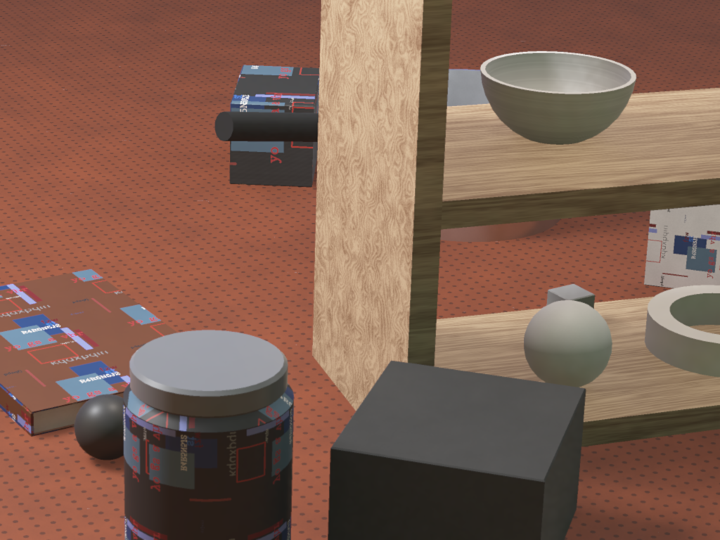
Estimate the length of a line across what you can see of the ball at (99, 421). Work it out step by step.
Physical size ≈ 3.8 cm
Opposite edges: (99, 395), (99, 458)
Size in pixels = 458 − 395 = 63 px
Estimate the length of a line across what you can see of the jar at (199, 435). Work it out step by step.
Physical size ≈ 8.6 cm
Opposite edges: (124, 435), (292, 435)
Size in pixels = 292 − 124 = 168 px
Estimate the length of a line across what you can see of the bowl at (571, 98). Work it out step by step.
Physical size ≈ 8.9 cm
Opposite edges: (486, 98), (629, 98)
Size in pixels = 629 − 486 = 143 px
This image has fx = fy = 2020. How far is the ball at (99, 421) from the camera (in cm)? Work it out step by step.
Depth = focal length × physical size ÷ size in pixels = 2020 × 3.8 ÷ 63 = 121.8 cm
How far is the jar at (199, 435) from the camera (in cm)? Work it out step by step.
Depth = focal length × physical size ÷ size in pixels = 2020 × 8.6 ÷ 168 = 103.4 cm
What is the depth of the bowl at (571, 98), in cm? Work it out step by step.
Depth = focal length × physical size ÷ size in pixels = 2020 × 8.9 ÷ 143 = 125.7 cm
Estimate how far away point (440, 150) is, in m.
1.16
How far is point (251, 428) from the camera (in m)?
1.00
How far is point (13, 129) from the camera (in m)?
1.84
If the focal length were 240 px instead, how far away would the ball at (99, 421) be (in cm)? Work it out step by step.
Depth = focal length × physical size ÷ size in pixels = 240 × 3.8 ÷ 63 = 14.5 cm
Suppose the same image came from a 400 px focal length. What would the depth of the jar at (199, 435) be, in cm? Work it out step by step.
Depth = focal length × physical size ÷ size in pixels = 400 × 8.6 ÷ 168 = 20.5 cm
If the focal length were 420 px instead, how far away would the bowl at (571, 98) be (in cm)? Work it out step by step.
Depth = focal length × physical size ÷ size in pixels = 420 × 8.9 ÷ 143 = 26.1 cm
